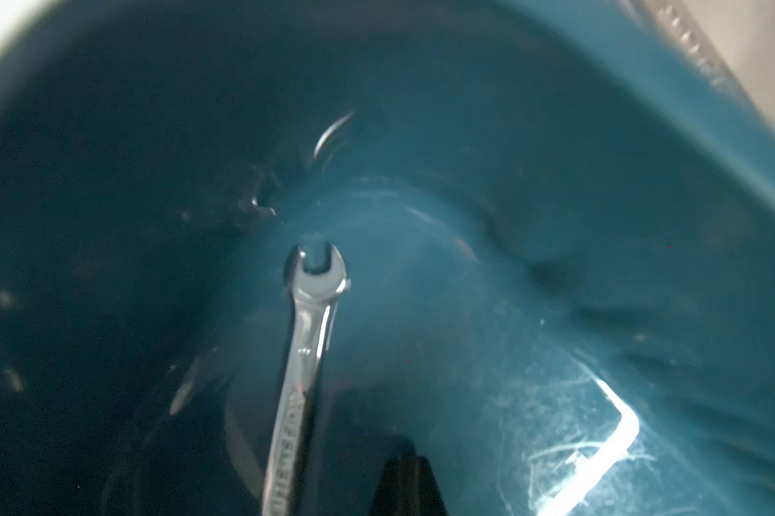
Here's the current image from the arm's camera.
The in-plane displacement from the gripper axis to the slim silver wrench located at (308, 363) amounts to 0.030m left and 0.026m up.
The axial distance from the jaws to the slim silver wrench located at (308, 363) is 0.014m.
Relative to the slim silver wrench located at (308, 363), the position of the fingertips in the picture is lower.
